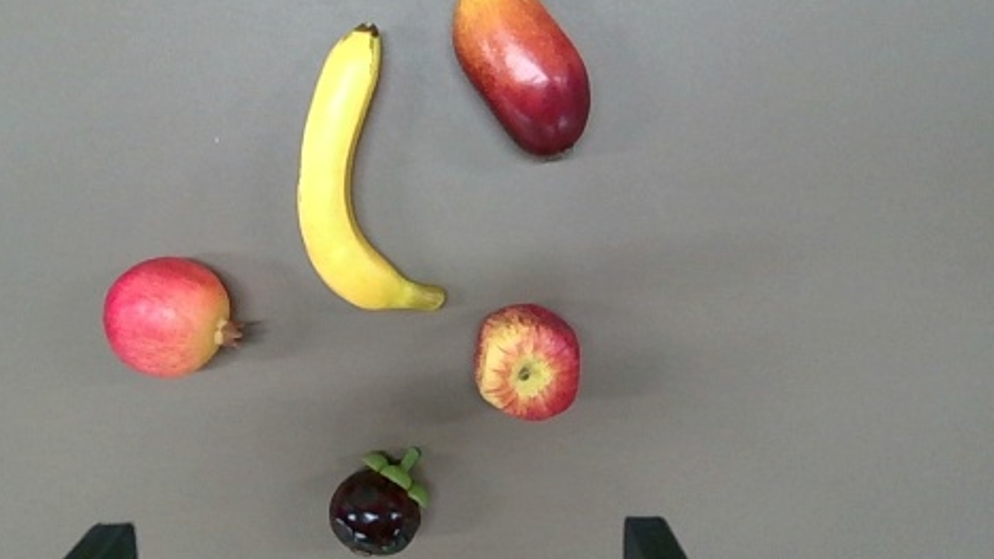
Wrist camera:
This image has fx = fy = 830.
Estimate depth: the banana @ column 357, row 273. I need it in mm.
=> It's 530 mm away.
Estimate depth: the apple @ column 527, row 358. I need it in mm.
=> It's 502 mm away.
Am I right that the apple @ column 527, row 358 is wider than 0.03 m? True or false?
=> true
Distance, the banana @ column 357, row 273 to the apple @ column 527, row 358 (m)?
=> Roughly 0.121 m in a straight line.
